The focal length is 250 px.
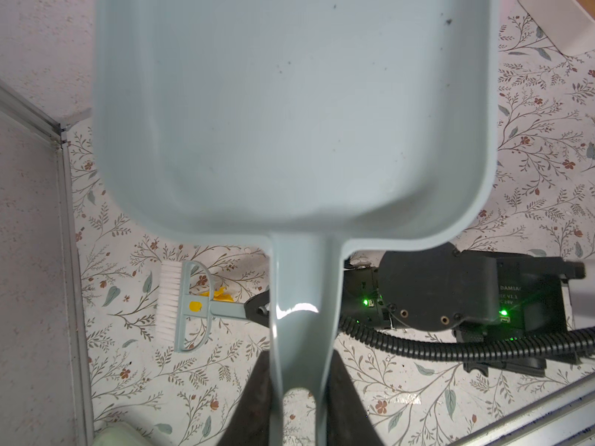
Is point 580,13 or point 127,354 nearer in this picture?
point 127,354

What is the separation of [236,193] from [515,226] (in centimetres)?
49.1

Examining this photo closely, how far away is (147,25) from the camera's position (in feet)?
0.276

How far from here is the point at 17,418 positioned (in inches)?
13.29

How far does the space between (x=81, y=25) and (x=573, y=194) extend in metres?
0.872

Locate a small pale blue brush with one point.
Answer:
(182,305)

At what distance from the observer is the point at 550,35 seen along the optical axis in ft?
1.662

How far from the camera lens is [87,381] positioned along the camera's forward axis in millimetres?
380

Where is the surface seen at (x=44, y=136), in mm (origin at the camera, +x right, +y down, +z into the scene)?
(-540, -173, 532)

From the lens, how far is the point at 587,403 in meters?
0.334

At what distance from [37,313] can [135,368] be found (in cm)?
19.5

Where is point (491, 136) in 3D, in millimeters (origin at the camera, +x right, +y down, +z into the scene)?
(57, -24, 73)

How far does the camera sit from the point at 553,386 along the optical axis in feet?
1.119

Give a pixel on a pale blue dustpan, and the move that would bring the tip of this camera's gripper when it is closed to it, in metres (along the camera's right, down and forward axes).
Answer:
[291, 115], offset (-0.002, -0.086, -0.006)

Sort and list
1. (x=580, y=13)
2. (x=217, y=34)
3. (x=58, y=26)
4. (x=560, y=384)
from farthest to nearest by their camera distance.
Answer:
1. (x=580, y=13)
2. (x=58, y=26)
3. (x=560, y=384)
4. (x=217, y=34)

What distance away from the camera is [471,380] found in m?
0.348

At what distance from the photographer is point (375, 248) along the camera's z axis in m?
0.072

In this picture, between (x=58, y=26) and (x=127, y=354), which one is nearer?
(x=127, y=354)

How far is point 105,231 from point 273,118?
1.609ft
